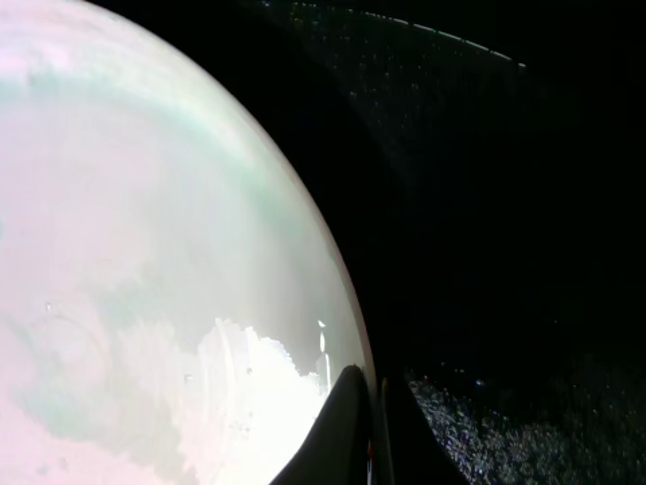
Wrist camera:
Distance of the tray seen at 583,243 from the gripper fingertips? roughly 6 cm
